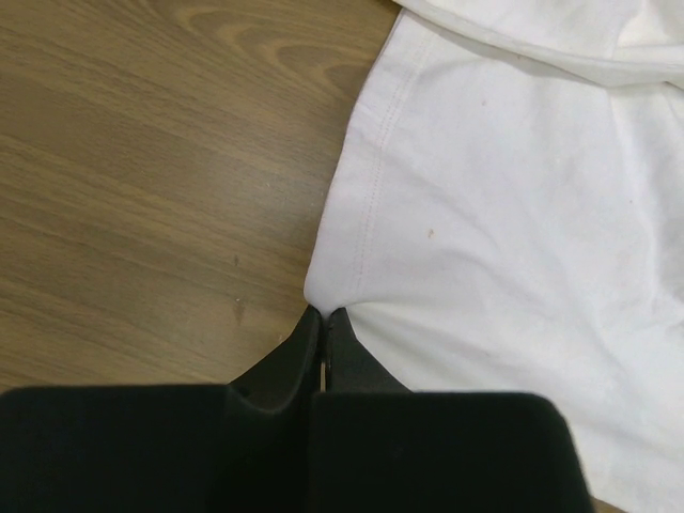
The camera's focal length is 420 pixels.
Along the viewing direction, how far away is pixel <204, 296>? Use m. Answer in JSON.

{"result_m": 0.215}

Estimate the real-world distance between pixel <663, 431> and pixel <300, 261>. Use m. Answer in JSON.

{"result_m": 0.216}

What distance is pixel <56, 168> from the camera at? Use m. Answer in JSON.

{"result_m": 0.205}

